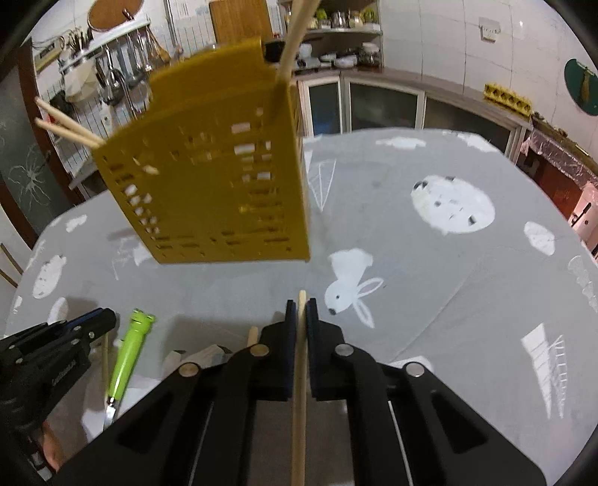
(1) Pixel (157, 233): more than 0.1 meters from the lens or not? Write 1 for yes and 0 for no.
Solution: 1
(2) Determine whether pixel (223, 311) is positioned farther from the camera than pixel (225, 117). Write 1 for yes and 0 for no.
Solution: 1
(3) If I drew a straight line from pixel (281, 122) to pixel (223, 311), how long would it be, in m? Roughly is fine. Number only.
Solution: 0.13
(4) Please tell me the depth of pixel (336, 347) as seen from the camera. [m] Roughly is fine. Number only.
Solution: 0.08
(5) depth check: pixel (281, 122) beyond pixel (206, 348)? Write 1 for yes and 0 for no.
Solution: 0
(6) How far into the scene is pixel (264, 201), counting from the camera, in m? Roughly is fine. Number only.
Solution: 0.14
